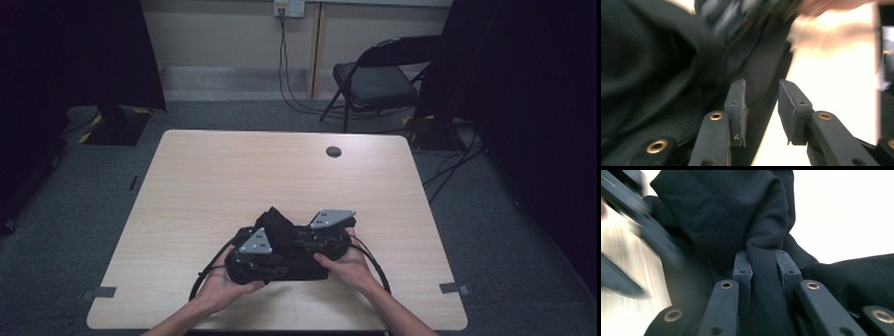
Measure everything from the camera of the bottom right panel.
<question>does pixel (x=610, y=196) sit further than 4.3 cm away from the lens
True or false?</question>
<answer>true</answer>
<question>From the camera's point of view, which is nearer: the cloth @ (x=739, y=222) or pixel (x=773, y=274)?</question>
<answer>pixel (x=773, y=274)</answer>
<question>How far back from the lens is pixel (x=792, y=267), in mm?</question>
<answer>about 82 mm</answer>
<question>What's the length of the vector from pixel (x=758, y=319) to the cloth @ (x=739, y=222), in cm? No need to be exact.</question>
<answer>about 6 cm</answer>
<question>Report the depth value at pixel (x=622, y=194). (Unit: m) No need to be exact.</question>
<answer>about 0.10 m</answer>
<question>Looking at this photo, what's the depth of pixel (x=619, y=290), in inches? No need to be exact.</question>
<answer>about 3 in</answer>
